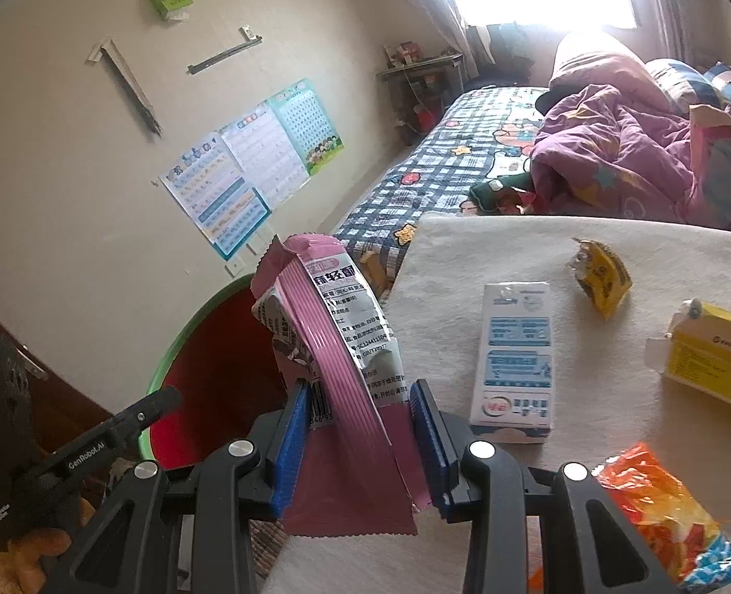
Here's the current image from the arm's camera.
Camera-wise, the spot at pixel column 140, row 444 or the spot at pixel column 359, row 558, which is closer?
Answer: spot at pixel column 359, row 558
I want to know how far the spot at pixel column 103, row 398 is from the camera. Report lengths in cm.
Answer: 106.9
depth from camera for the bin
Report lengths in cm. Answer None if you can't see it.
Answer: 34.7
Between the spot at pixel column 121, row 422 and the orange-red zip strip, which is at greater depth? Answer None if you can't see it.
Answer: None
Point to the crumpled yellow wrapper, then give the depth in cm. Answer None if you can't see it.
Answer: column 600, row 276, 20.7 cm
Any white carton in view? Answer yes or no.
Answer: Yes.
